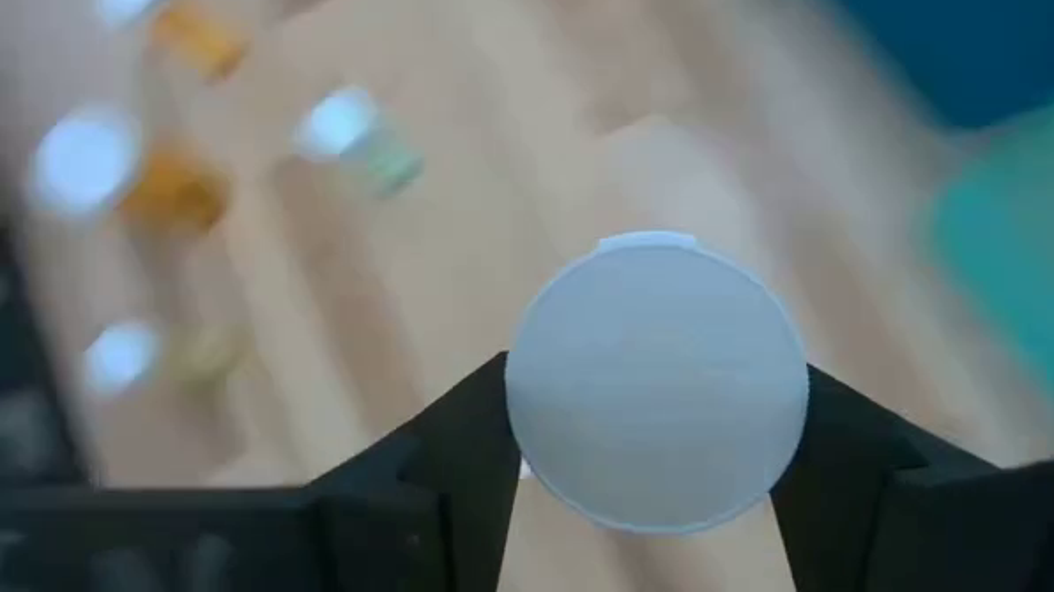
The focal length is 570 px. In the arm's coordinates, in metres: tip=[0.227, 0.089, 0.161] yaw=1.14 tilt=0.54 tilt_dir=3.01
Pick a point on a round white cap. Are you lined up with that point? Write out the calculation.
Round white cap: pixel (655, 380)
Going straight down, the gripper lands at: (630, 372)
Offset right in the picture ≈ 0.006 m
Offset up in the picture ≈ -0.001 m
Picture right, in the arm's axes = (cos(yaw), sin(yaw)) = (cos(1.14), sin(1.14)) = (0.418, 0.909)
Picture up, in the arm's axes = (-sin(yaw), cos(yaw)) = (-0.909, 0.418)
Move = offset right * picture right + offset up * picture up = 0.006 * (0.418, 0.909) + (-0.001) * (-0.909, 0.418) = (0.003, 0.005) m
Target = tip + move = (0.227, 0.089) + (0.003, 0.005) = (0.230, 0.094) m
Distance to move = sqrt(0.003^2 + 0.005^2) = 0.006 m
Lined up (within 0.02 m)? 0.006 < 0.02, so yes
